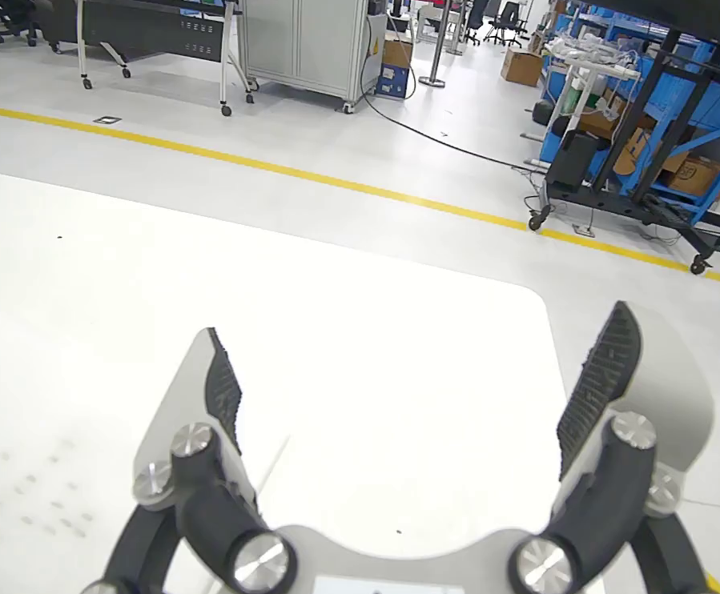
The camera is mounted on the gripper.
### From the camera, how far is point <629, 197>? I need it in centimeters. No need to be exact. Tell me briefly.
The camera sees point <629, 197> at a depth of 215 centimeters.

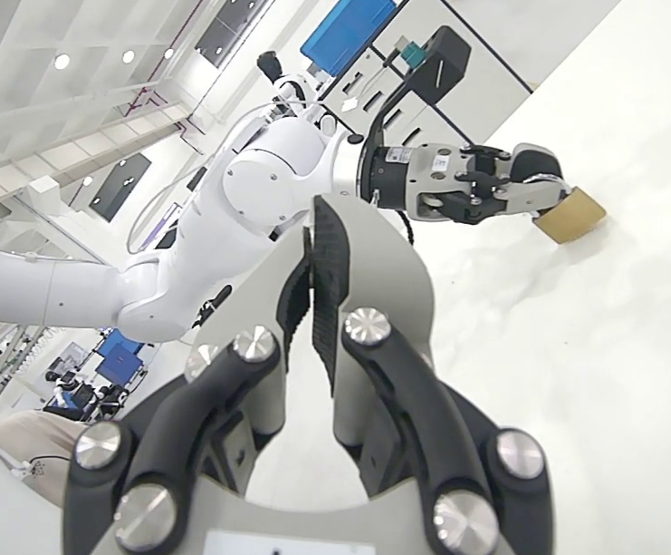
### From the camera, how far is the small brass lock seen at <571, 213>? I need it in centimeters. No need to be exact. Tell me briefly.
The camera sees the small brass lock seen at <571, 213> at a depth of 36 centimeters.

